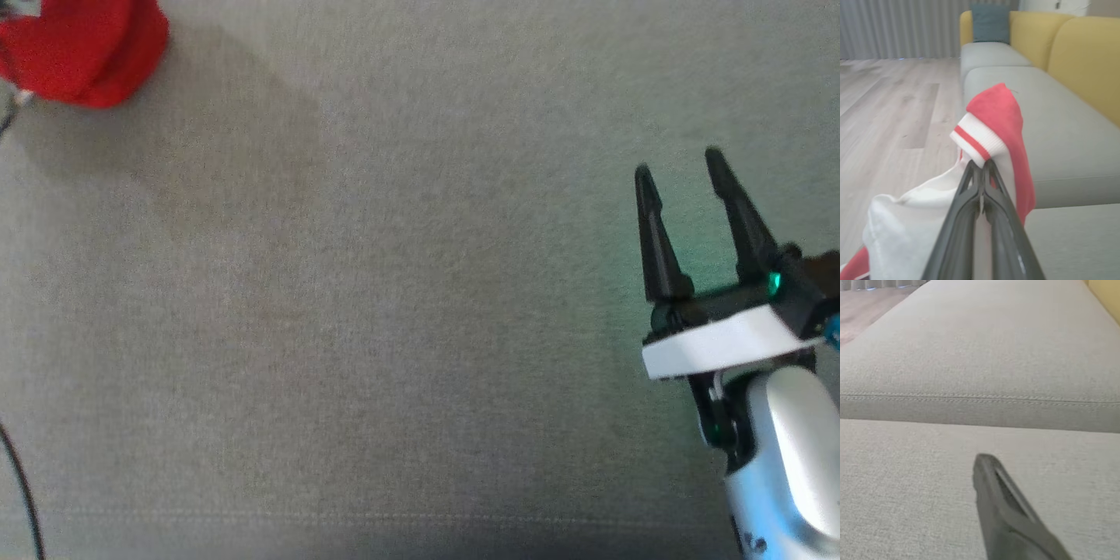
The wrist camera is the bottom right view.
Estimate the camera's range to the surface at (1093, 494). 271 mm.
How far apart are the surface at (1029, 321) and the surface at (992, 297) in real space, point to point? 230 mm.
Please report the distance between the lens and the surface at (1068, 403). 530 mm.
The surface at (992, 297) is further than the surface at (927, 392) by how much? 387 mm.
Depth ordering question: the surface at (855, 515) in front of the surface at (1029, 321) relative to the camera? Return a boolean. True
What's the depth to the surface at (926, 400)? 540 mm.
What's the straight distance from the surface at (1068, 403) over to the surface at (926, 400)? 187 mm.
